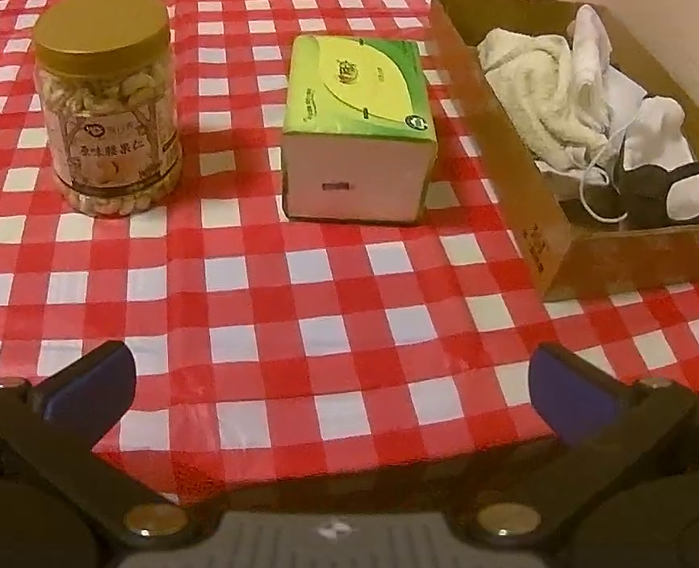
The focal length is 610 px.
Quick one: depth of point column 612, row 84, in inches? Estimated at 16.4 in.
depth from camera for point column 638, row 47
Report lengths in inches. Around 21.0 in.
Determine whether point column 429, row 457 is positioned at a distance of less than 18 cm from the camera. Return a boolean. false
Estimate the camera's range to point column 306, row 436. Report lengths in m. That's 0.320 m.
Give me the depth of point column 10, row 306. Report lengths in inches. It's about 13.7 in away.
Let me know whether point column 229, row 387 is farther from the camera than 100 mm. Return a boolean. true
